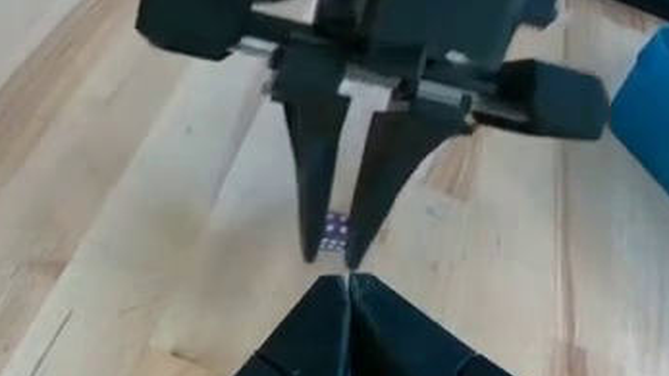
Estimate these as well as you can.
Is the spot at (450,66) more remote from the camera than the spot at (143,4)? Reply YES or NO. YES
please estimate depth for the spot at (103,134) 31 cm
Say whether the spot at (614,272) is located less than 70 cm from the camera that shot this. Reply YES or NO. YES
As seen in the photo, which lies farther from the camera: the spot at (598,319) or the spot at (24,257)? the spot at (598,319)
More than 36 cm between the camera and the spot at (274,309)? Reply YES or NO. NO
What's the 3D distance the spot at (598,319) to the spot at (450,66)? 17 cm
